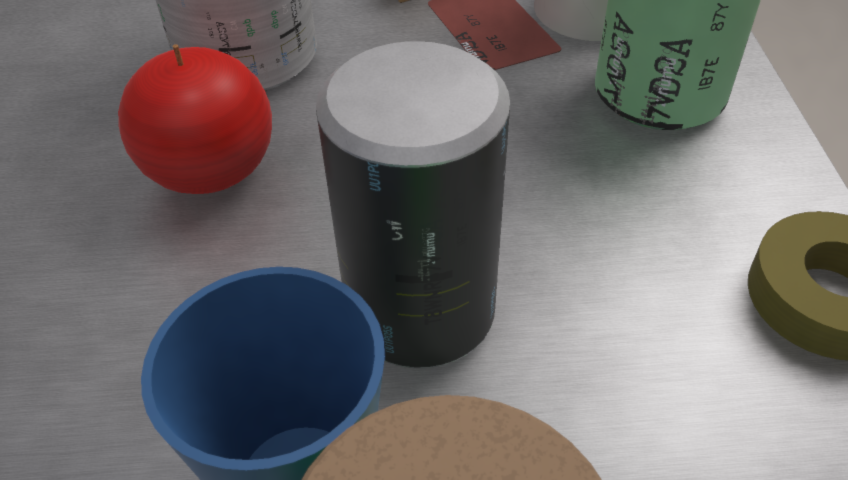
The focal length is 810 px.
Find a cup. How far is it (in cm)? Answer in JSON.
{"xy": [263, 373], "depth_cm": 29.6}
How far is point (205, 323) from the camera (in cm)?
26.8
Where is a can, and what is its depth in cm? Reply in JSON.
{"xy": [418, 193], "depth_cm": 26.4}
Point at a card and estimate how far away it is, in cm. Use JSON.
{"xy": [495, 30], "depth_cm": 51.2}
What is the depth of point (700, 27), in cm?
39.0
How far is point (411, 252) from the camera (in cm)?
28.5
